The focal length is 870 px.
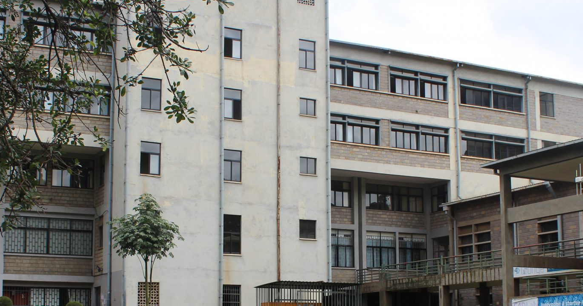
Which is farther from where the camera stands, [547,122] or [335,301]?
[547,122]

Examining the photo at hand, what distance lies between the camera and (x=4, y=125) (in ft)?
35.6

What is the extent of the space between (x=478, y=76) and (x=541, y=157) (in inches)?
781

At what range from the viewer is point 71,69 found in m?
12.7

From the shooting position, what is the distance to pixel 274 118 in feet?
136

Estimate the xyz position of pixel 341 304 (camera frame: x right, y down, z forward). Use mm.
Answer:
(2270, 6917, 39635)

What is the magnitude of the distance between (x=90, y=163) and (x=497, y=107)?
23.0 metres

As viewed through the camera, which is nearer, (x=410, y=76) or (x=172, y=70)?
(x=172, y=70)

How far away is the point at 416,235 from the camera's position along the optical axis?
4961 centimetres

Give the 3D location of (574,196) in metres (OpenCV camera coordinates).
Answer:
(9.36, 1.45, 28.96)

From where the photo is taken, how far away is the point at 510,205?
32731 millimetres

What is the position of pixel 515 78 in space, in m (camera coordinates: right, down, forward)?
(12.94, -4.31, 50.58)

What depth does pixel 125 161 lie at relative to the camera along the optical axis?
123 feet

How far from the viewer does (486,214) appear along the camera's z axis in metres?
43.5

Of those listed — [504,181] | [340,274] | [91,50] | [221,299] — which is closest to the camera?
[91,50]

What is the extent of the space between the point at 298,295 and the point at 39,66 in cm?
2918

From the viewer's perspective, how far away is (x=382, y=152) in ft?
151

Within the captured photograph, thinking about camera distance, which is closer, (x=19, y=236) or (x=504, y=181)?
(x=504, y=181)

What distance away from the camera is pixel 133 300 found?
120ft

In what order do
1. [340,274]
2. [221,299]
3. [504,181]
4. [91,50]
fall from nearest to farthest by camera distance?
[91,50] → [504,181] → [221,299] → [340,274]

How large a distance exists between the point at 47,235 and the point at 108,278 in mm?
4631

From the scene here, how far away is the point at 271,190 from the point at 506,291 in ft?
42.6

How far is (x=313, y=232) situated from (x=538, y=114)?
57.6 feet
